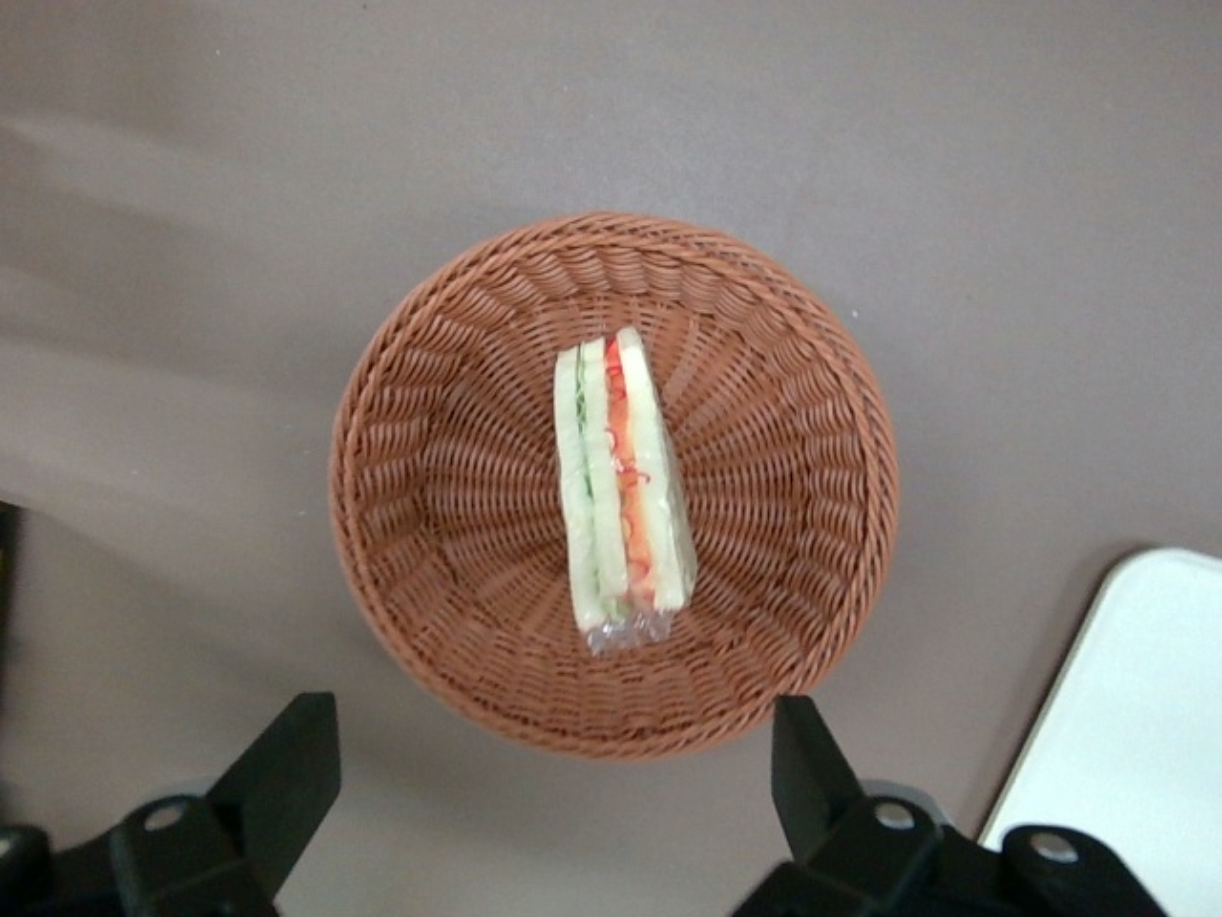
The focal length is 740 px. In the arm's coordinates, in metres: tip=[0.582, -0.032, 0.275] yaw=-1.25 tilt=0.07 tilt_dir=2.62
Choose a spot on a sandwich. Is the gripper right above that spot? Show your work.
Sandwich: at (623, 495)
Going straight down, the gripper lands at: (606, 506)
Gap right in the image ≈ 0.008 m
Gap up in the image ≈ 0.004 m
Image right, in the arm's axes = (cos(yaw), sin(yaw)) = (cos(-1.25), sin(-1.25)) = (0.315, -0.949)
Image up, in the arm's axes = (-sin(yaw), cos(yaw)) = (0.949, 0.315)
Move = gap right * image right + gap up * image up = 0.008 * (0.315, -0.949) + 0.004 * (0.949, 0.315) = (0.006, -0.006) m
Target = tip + move = (0.582, -0.032) + (0.006, -0.006) = (0.588, -0.038) m
Distance to move = sqrt(0.006^2 + (-0.006)^2) = 0.008 m
Lined up (within 0.02 m)? 0.008 < 0.02, so yes
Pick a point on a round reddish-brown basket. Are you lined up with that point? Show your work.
Round reddish-brown basket: at (421, 575)
Going straight down, the gripper lands at: (606, 506)
Gap right in the image ≈ -0.113 m
Gap up in the image ≈ -0.064 m
Image right, in the arm's axes = (cos(yaw), sin(yaw)) = (cos(-1.25), sin(-1.25)) = (0.315, -0.949)
Image up, in the arm's axes = (-sin(yaw), cos(yaw)) = (0.949, 0.315)
Move = gap right * image right + gap up * image up = -0.113 * (0.315, -0.949) + (-0.064) * (0.949, 0.315) = (-0.096, 0.087) m
Target = tip + move = (0.582, -0.032) + (-0.096, 0.087) = (0.486, 0.055) m
Distance to move = sqrt((-0.096)^2 + 0.087^2) = 0.130 m
Lined up (within 0.02 m)? 0.130 >= 0.02, so no
